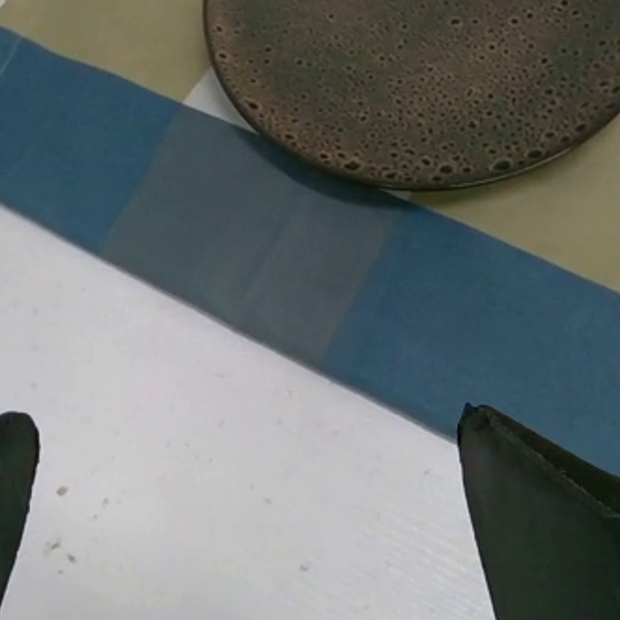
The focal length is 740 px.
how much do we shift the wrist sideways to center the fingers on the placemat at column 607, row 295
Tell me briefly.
About 0.161 m to the right.
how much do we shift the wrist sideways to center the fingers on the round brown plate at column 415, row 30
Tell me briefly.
About 0.082 m to the right.
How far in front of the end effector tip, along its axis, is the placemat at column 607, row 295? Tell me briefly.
Around 0.148 m to go.
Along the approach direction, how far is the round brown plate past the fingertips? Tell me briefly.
0.288 m ahead.
